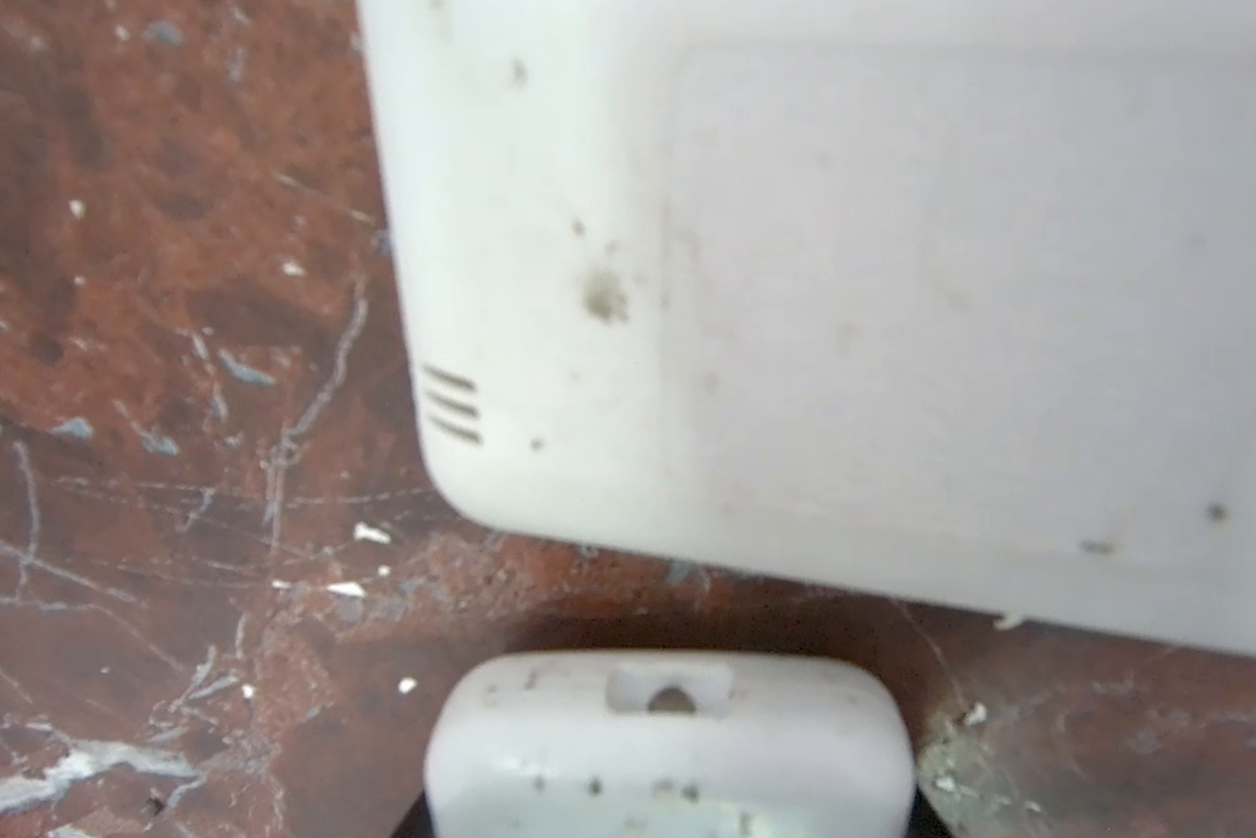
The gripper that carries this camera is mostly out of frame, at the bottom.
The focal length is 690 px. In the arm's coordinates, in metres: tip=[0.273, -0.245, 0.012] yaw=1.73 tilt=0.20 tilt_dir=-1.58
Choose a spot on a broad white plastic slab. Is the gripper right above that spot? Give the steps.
Broad white plastic slab: at (1029, 222)
Where the gripper would land: (677, 827)
Gap right in the image ≈ 0.026 m
Gap up in the image ≈ 0.078 m
Image right, in the arm's axes = (cos(yaw), sin(yaw)) = (cos(1.73), sin(1.73)) = (-0.159, 0.987)
Image up, in the arm's axes = (-sin(yaw), cos(yaw)) = (-0.987, -0.159)
Move = gap right · image right + gap up · image up = 0.026 · (-0.159, 0.987) + 0.078 · (-0.987, -0.159) = (-0.081, 0.013) m
Target = tip + move = (0.273, -0.245) + (-0.081, 0.013) = (0.192, -0.232) m
Length of the move = √((-0.081)² + 0.013²) = 0.082 m
Lined up (within 0.02 m)? 0.082 ≥ 0.02, so no
